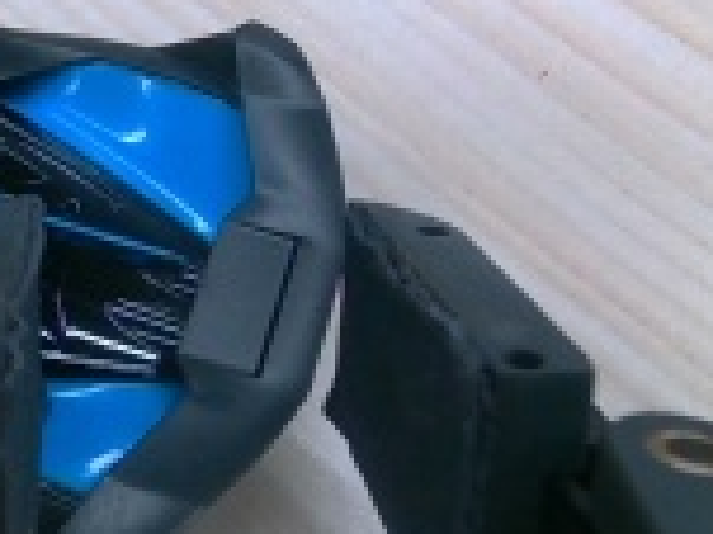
Query: Not the pixel distance, the real one: how far is the surface at (578,418) from the surface at (181,512)?
Result: about 1.3 inches
Query: What is the depth value of the surface at (578,418)?
Result: about 3.1 inches
Query: What distance separates the surface at (210,2) from the surface at (502,352)?
Result: about 4.4 inches
